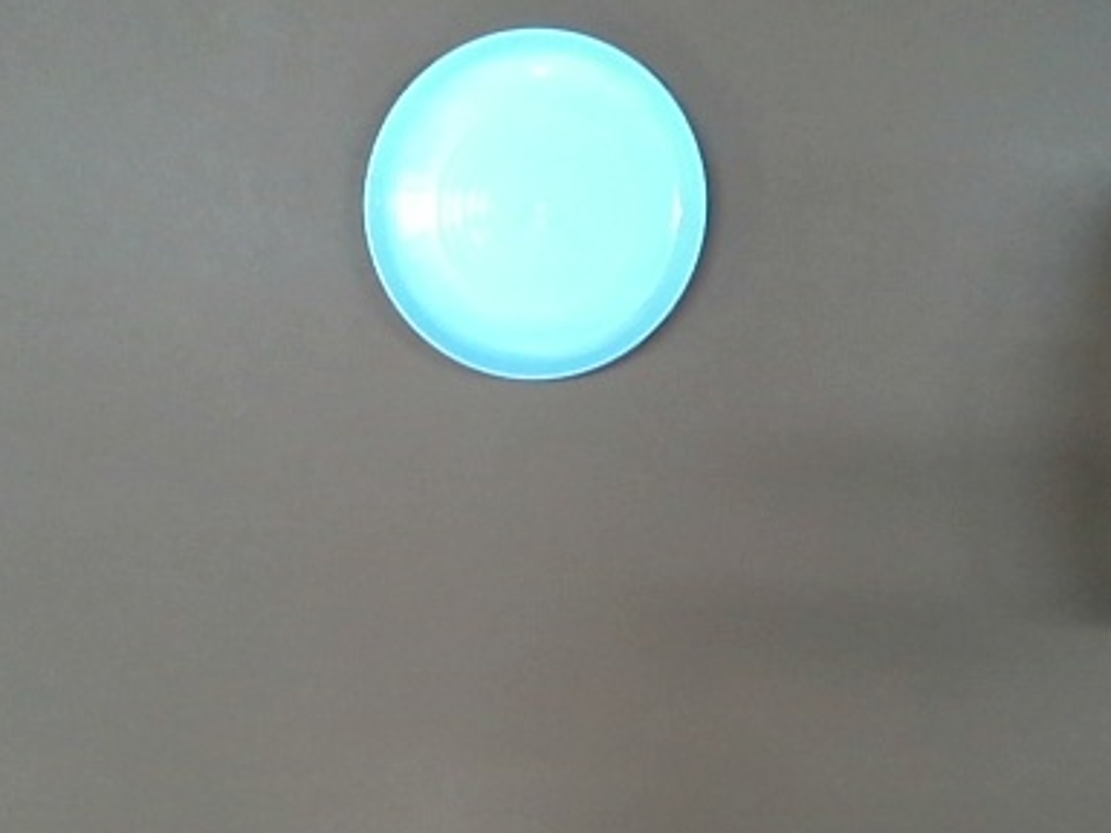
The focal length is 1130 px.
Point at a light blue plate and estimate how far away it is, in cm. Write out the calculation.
Position in the image: (533, 192)
Endpoints: (535, 30), (535, 377)
Span in pixels = 377 - 30 = 347 px
Real span: about 18.5 cm
Depth = focal length * real span / span in pixels = 1130 * 18.5 / 347 = 60.2 cm
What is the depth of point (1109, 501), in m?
0.64
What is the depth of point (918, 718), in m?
0.67
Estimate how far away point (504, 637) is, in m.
0.67
